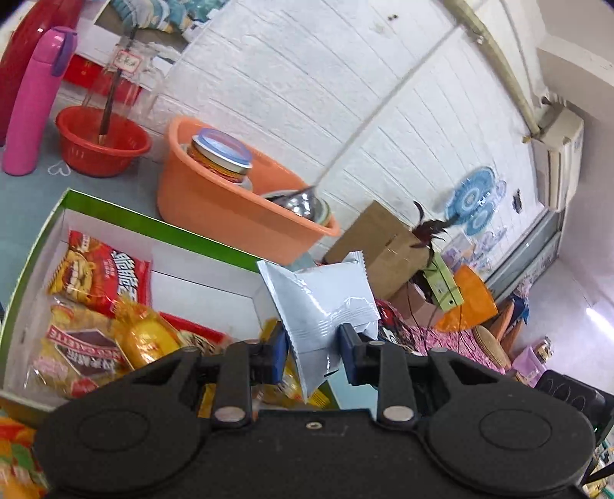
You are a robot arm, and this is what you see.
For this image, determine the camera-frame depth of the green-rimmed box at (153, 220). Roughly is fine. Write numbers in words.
Twenty-five centimetres.
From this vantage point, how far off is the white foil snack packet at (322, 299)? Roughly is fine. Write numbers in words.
Fourteen centimetres.
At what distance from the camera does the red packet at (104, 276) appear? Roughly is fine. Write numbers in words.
Twenty centimetres.
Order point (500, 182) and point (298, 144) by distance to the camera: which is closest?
Point (298, 144).
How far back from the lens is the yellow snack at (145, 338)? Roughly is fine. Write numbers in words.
Fifteen centimetres.
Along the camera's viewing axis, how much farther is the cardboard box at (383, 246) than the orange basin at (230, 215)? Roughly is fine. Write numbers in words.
Forty centimetres.
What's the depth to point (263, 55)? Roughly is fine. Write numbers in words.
Forty-two centimetres.
